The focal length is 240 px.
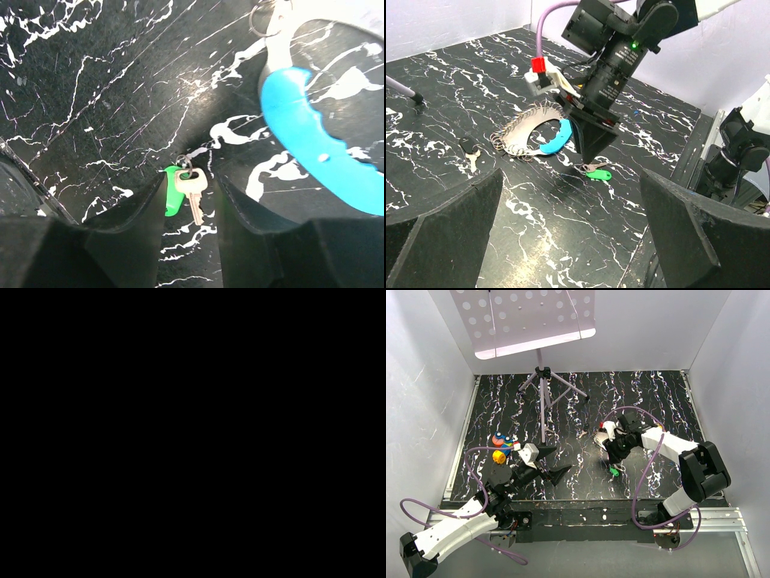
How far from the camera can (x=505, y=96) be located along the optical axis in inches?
22.18

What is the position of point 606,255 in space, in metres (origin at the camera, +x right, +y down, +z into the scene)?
(0.048, 0.159, 0.338)

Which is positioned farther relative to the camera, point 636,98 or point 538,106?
point 636,98

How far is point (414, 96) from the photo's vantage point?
0.476m

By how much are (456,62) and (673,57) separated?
613 mm

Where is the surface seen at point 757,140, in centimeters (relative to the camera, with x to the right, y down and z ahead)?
(30.4, -0.9, 38.3)

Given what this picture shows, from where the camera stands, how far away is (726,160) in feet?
1.448

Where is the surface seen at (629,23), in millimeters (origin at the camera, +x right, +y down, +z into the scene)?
(71, -155, 295)

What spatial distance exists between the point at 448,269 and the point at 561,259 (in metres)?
0.264

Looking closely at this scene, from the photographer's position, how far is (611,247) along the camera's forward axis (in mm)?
349

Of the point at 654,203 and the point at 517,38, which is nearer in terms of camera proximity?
the point at 654,203

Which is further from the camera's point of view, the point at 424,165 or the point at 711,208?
the point at 424,165

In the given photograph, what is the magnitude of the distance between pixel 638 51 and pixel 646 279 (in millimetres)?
318

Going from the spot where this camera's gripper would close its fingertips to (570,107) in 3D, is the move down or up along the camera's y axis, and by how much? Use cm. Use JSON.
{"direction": "up", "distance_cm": 7.2}

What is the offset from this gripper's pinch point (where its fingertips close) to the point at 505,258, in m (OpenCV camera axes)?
(-0.089, 0.132, 0.162)

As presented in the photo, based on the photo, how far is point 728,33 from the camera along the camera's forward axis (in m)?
0.584

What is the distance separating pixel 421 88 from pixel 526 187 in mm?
359

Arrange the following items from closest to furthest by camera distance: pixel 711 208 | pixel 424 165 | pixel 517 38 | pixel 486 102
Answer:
pixel 711 208 < pixel 424 165 < pixel 486 102 < pixel 517 38

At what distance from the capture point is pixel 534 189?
1.295ft

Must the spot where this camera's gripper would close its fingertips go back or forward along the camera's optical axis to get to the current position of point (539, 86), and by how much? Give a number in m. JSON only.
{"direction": "forward", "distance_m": 0.164}

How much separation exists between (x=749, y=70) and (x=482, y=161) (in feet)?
2.238

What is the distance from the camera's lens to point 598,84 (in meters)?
0.337

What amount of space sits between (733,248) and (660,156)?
467 millimetres

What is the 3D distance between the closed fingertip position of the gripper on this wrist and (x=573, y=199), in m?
0.255

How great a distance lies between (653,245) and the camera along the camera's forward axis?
368mm

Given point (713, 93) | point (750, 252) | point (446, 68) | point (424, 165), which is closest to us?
point (750, 252)

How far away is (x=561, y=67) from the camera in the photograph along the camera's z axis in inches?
28.15
